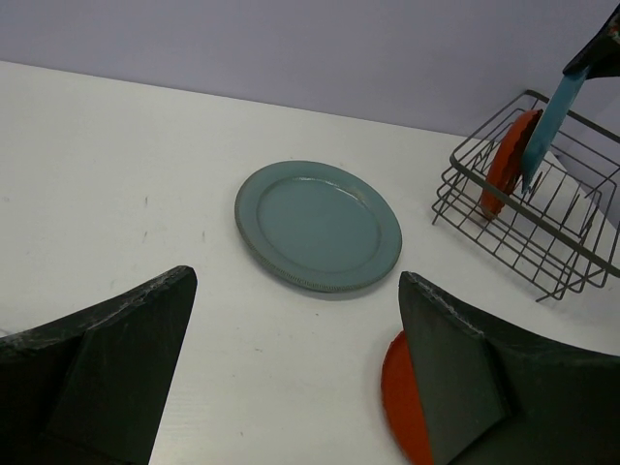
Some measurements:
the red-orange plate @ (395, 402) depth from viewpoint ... 367 millimeters
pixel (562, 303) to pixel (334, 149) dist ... 406 millimeters
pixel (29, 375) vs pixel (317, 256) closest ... pixel (29, 375)
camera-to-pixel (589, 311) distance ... 530 millimeters
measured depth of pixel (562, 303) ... 527 millimeters
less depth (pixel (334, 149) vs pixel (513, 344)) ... pixel (513, 344)
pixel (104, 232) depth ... 417 millimeters
